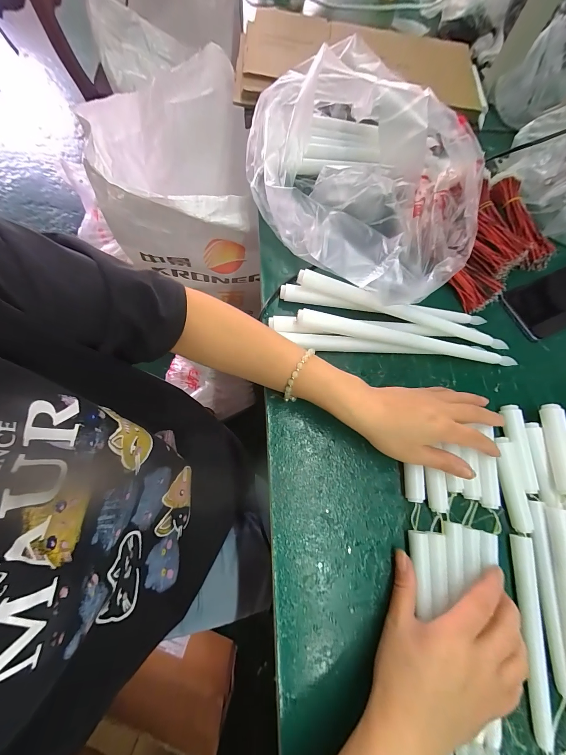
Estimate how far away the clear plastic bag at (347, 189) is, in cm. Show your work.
Edge pixels: (259, 98), (470, 254)
True size ≈ 29.7 cm
Size in the image = √((470 - 259)² + (254 - 98)²) = 262 px
Focal length ≈ 290 px
Depth = focal length · true size / size in the image = 290 · 29.7 / 262 = 32.9 cm
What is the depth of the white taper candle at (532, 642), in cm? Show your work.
Edge pixels: (519, 535), (547, 753)
True size ≈ 18.8 cm
Size in the image = √((547 - 519)² + (753 - 535)²) = 220 px
Depth = focal length · true size / size in the image = 290 · 18.8 / 220 = 24.8 cm
